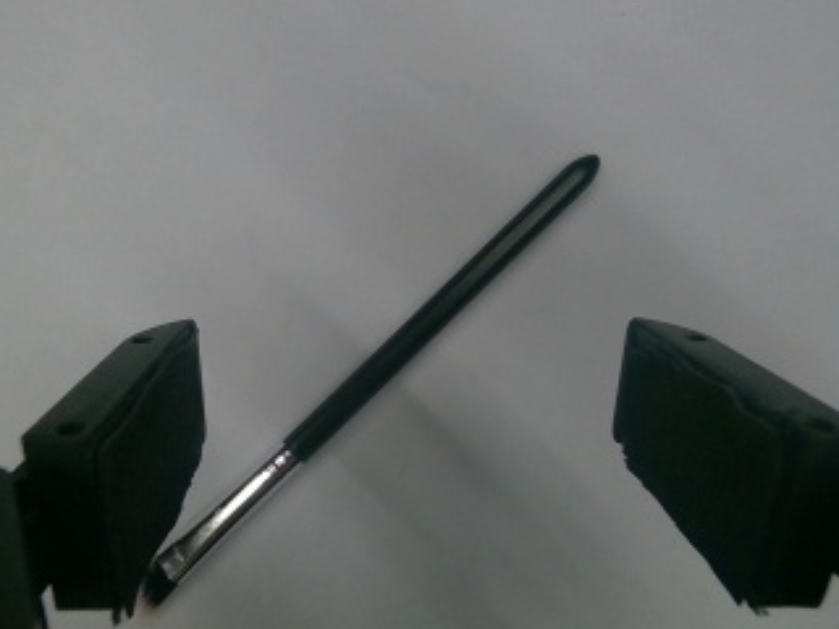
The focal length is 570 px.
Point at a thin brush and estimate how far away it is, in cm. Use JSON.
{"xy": [433, 315], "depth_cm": 13.9}
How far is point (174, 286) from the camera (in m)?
0.144
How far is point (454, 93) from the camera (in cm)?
14.7
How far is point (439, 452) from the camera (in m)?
0.140
